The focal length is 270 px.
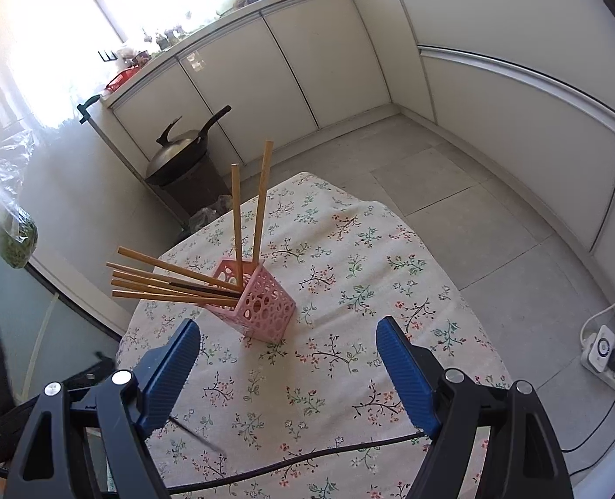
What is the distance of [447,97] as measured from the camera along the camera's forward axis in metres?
0.697

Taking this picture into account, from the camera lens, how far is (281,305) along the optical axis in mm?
343

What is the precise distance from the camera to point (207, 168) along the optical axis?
3.290 feet

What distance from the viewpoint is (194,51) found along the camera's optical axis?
0.825m

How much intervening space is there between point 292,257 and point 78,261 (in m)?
0.633

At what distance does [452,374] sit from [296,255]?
1.227 ft

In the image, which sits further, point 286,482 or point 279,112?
point 279,112

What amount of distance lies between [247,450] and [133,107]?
131.7 cm

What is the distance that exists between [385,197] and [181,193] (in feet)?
2.568

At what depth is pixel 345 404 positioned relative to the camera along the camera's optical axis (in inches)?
10.05

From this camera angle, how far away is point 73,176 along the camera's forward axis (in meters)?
0.606

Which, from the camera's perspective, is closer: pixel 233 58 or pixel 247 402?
pixel 247 402

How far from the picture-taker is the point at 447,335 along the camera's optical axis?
0.259 m

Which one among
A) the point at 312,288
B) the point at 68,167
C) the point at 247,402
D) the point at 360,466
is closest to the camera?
the point at 360,466

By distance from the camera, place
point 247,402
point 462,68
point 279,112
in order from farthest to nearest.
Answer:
point 279,112
point 462,68
point 247,402

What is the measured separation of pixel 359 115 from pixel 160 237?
1082mm

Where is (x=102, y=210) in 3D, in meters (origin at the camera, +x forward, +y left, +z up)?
(0.720, 0.700, 0.137)

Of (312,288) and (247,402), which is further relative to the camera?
(312,288)

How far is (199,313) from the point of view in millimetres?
433

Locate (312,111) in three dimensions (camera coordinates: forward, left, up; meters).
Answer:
(1.139, -0.032, 0.642)

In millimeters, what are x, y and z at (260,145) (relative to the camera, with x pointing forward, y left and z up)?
(1204, 219, 498)

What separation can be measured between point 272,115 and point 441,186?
79.1 cm

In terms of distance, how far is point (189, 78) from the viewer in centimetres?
90.1
